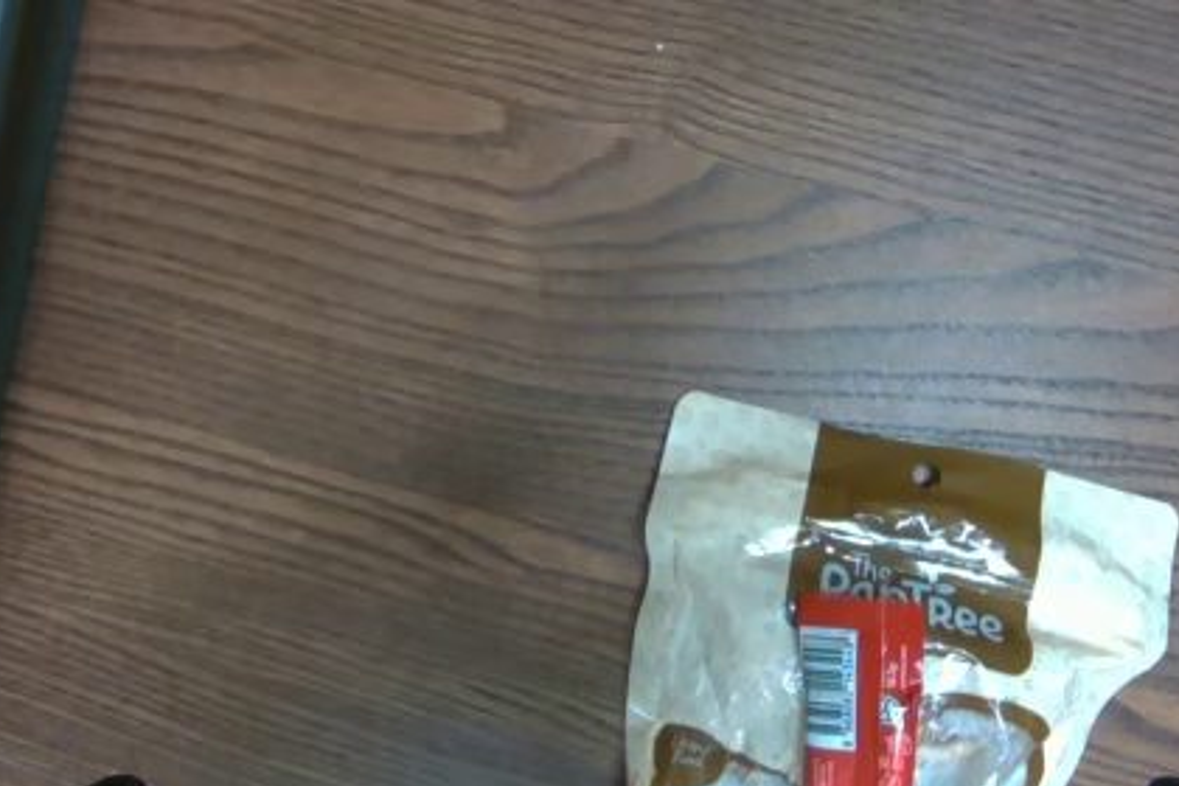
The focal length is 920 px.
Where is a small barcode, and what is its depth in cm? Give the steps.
Pixel: (826, 644)
Endpoints: (829, 630), (829, 748)
Apparent size = 748 - 630 = 118 px
Real size ≈ 3.2 cm
Distance from the camera = focal length * real size / apparent size = 920 * 3.2 / 118 = 24.9 cm
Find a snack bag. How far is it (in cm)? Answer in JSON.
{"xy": [807, 515], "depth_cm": 26.4}
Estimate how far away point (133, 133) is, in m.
0.286
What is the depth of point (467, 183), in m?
0.281
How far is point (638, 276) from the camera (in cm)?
27.9
